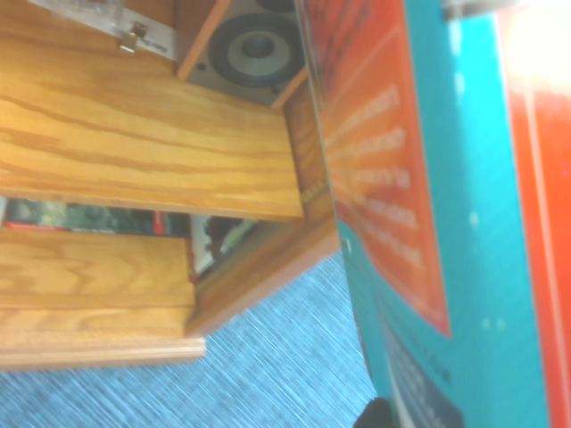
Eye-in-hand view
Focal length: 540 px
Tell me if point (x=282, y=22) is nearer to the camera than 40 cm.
No

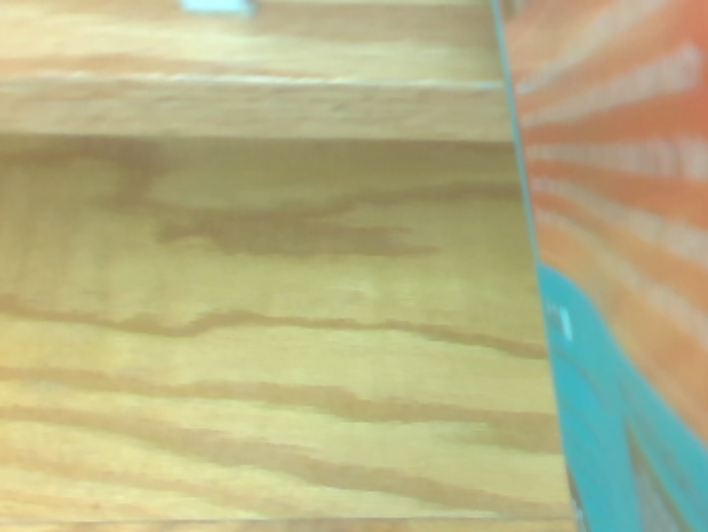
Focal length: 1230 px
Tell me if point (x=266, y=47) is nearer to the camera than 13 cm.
No

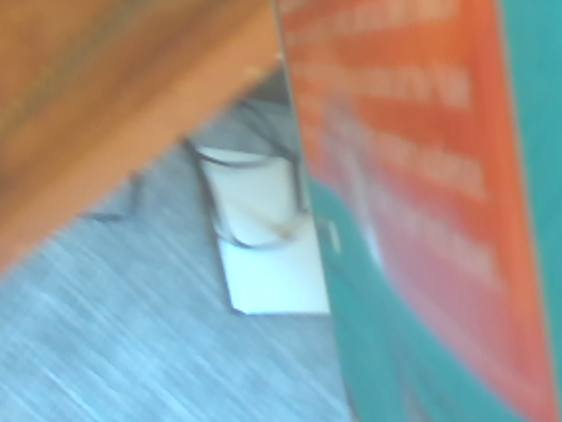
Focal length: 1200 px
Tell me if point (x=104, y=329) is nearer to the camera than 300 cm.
Yes

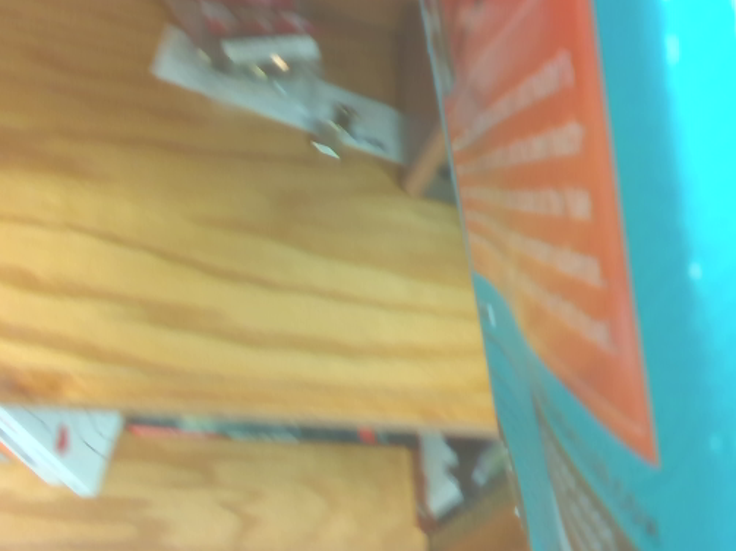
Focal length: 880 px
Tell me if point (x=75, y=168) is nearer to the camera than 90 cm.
Yes

